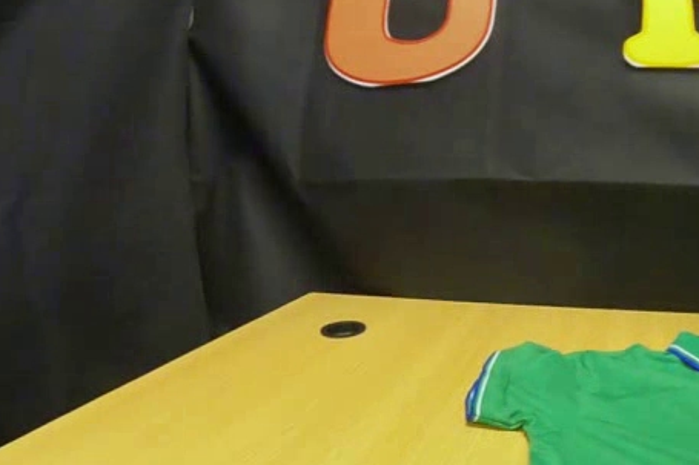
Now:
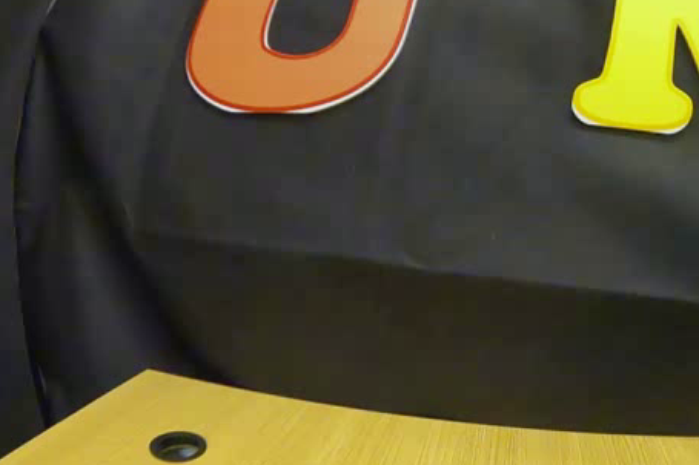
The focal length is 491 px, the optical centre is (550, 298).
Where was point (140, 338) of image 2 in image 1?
[301, 270]
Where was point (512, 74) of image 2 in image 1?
[574, 37]
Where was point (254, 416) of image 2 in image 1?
[402, 309]
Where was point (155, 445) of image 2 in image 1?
[324, 330]
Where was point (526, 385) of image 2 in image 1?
[614, 266]
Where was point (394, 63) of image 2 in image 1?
[489, 39]
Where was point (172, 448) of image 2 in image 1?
[338, 331]
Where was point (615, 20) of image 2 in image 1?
out of view
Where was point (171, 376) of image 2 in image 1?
[330, 294]
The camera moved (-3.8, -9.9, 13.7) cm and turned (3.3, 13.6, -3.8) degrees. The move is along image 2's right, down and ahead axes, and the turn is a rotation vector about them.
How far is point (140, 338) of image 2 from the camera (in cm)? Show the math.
Match in image 1: (301, 270)
Lens distortion: too large to triangulate
Estimated depth ≈ 41.1 cm
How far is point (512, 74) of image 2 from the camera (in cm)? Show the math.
Match in image 1: (574, 37)
Lens distortion: too large to triangulate
Estimated depth ≈ 38.0 cm
